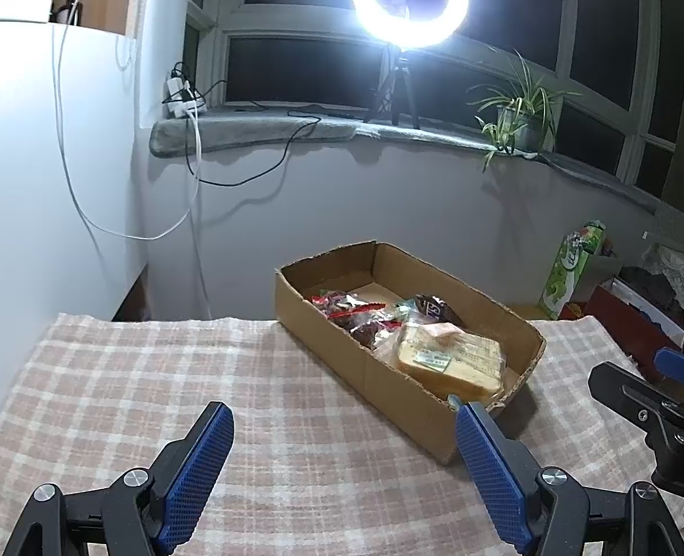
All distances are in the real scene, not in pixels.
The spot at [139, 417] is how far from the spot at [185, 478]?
I get 240 mm.
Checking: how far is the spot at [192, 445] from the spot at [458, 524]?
About 219 mm.
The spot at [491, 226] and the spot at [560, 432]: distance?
Estimated: 642 mm.
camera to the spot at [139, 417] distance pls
About 252 mm.
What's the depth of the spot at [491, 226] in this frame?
It's roughly 830 mm from the lens.
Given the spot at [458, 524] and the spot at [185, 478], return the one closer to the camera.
I'd say the spot at [185, 478].
